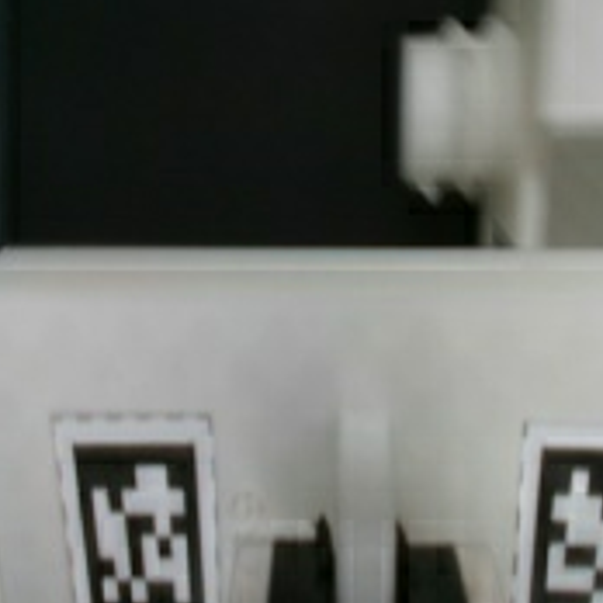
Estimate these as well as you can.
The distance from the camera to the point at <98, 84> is 172 mm.
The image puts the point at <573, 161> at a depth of 154 mm.
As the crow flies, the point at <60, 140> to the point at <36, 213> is 16 mm.
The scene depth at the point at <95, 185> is 178 mm.
